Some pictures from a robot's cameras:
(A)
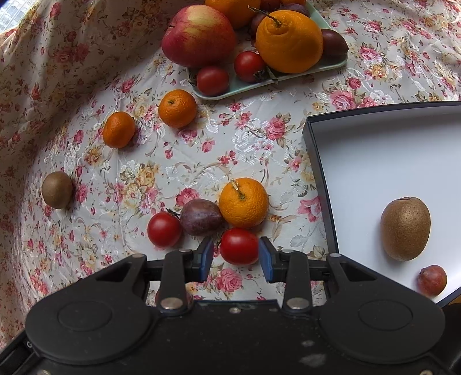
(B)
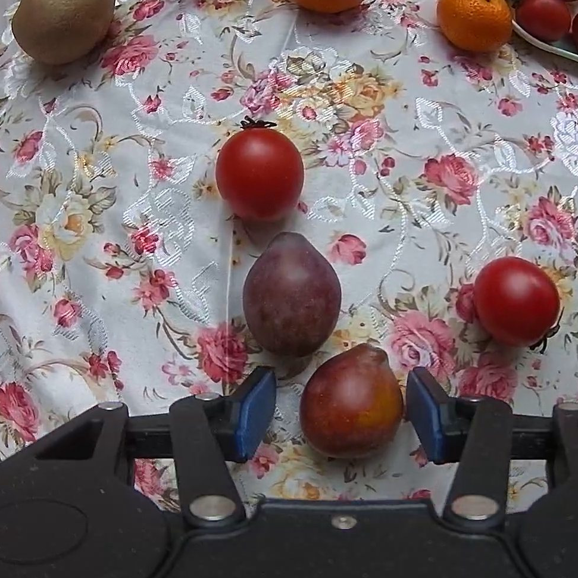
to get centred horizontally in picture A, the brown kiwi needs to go left.
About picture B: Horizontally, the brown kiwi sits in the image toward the left.
